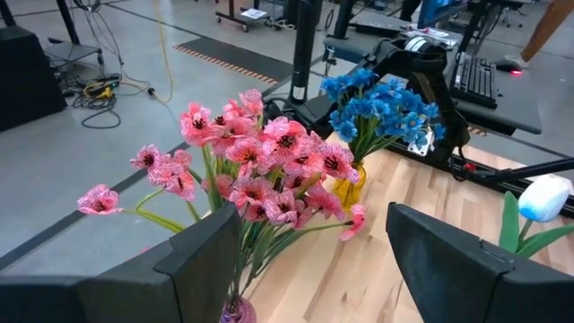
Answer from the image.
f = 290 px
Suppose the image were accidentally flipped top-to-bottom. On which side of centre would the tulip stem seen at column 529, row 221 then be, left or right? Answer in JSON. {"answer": "right"}
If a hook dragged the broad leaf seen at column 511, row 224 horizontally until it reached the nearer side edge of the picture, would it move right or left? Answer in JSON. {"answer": "right"}
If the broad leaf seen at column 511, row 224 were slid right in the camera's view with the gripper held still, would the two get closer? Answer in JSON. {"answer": "no"}
